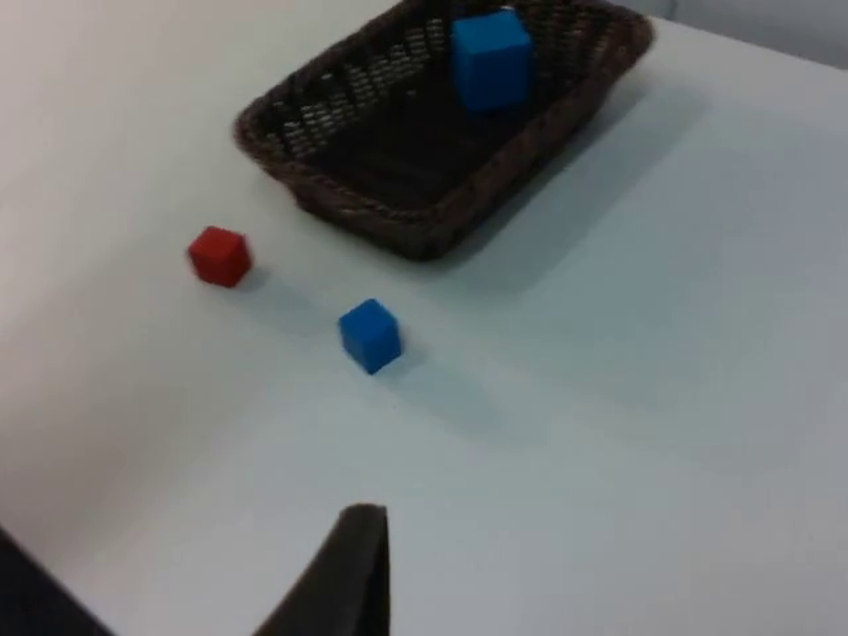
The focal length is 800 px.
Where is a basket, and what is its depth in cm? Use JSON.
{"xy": [399, 225], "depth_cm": 50.0}
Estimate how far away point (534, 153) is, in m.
0.564
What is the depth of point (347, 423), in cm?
47.6
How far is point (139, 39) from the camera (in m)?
0.789
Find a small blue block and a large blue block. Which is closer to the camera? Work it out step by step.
Small blue block: at (371, 333), depth ≈ 48.1 cm
Large blue block: at (493, 58), depth ≈ 60.9 cm
Depths: 48.1 < 60.9
Answer: small blue block
